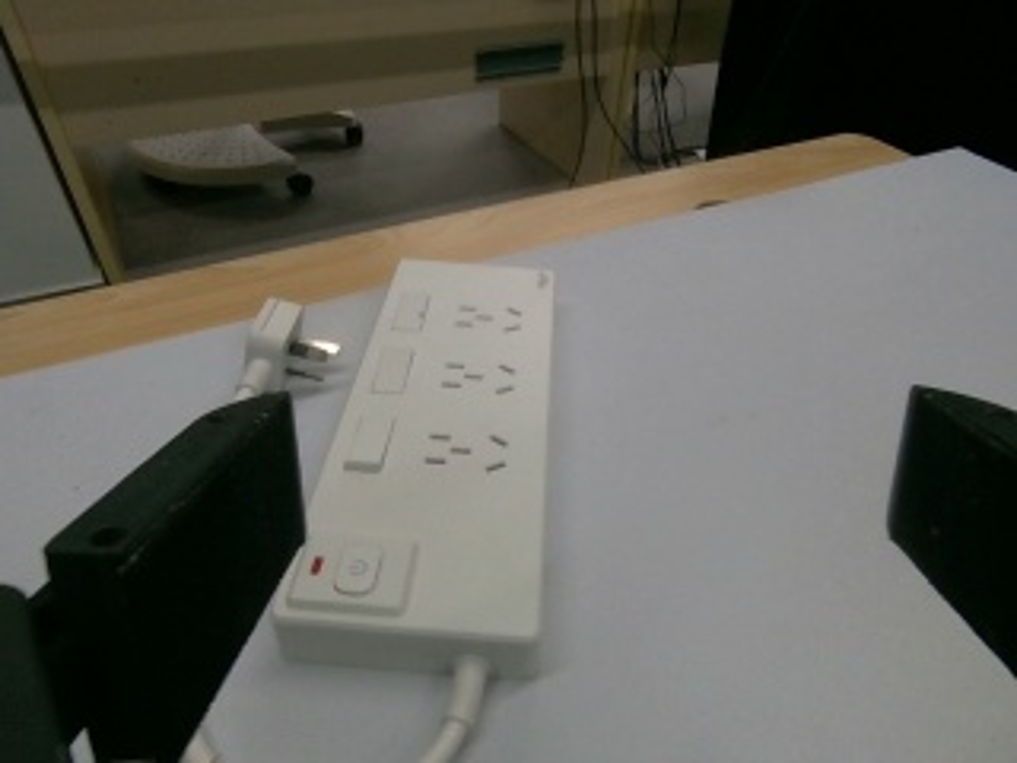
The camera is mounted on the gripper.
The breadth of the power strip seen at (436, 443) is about 8.5 centimeters.
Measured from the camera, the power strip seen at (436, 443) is 27.4 centimeters away.
